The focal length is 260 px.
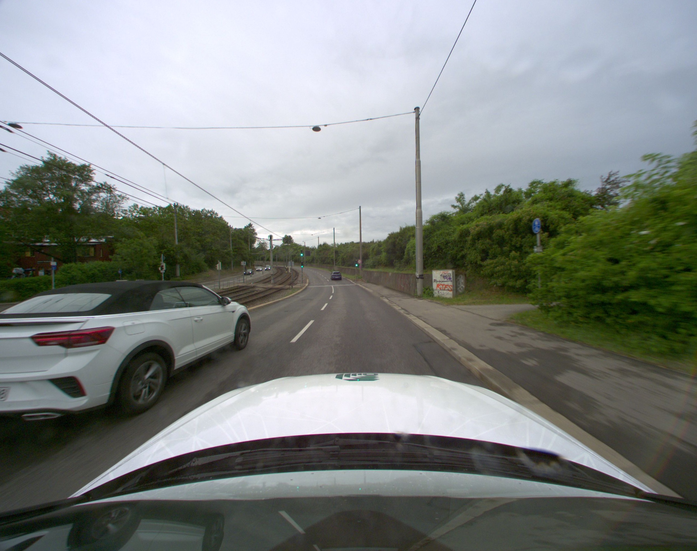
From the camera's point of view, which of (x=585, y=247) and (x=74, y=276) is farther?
(x=74, y=276)

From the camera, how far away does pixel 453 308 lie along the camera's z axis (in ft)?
32.4

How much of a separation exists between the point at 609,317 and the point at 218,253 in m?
58.5

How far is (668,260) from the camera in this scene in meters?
4.09

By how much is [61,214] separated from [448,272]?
2135 inches

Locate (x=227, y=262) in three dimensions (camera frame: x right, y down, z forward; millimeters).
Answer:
(-30077, -2700, 62306)

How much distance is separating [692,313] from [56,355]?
721cm

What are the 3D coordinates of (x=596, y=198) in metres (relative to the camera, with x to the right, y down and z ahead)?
(12.11, -3.71, 13.01)

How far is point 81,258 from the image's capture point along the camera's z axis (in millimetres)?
34659

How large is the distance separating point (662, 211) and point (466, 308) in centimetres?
555

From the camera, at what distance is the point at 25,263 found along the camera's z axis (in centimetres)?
4056

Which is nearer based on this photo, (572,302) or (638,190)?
(638,190)

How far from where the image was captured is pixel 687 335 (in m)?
3.74

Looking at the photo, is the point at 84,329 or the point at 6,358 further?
the point at 84,329

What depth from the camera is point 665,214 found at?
4.88m

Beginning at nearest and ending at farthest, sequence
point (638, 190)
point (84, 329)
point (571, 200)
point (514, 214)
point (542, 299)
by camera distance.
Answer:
point (84, 329), point (638, 190), point (542, 299), point (514, 214), point (571, 200)

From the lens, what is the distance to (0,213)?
32492 mm

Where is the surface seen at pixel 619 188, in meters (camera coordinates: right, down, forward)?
(4.88, -1.55, 4.78)

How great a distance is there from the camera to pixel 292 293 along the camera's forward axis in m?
23.0

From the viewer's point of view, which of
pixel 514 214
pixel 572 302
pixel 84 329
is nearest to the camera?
pixel 84 329

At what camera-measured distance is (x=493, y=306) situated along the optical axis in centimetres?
974

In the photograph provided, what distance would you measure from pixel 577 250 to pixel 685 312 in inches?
79.5

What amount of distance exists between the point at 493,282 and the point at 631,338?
9.46m
